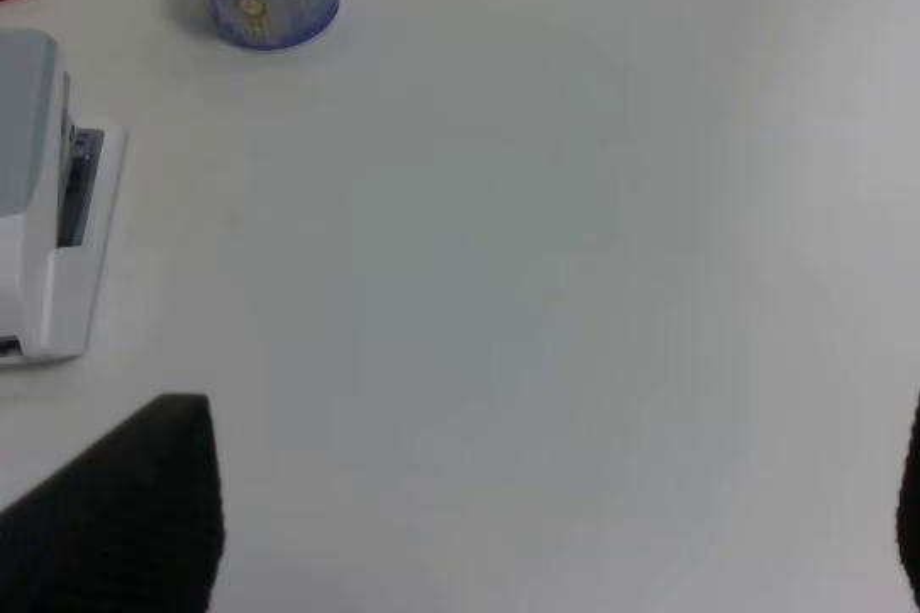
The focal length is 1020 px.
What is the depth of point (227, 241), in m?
0.464
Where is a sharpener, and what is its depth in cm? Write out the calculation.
Pixel: (58, 163)
Edges: (63, 65), (63, 358)
Size in pixels = 358 − 65 = 293 px
Real size ≈ 12.4 cm
Depth = focal length × real size ÷ size in pixels = 1020 × 12.4 ÷ 293 = 43.2 cm
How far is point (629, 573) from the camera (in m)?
0.365
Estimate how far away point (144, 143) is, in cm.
50.0
